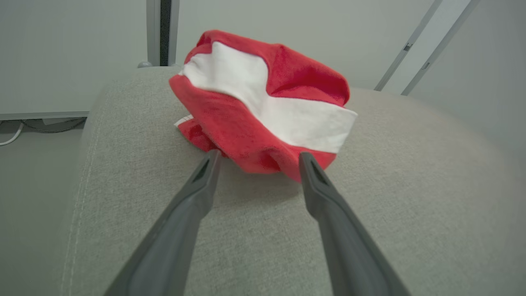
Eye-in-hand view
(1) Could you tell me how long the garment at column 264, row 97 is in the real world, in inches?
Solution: 4.9 in
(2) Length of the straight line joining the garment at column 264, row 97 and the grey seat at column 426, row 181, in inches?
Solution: 10.4 in
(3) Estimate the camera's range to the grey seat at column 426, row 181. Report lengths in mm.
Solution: 259 mm
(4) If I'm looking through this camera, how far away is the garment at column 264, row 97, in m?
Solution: 0.129 m
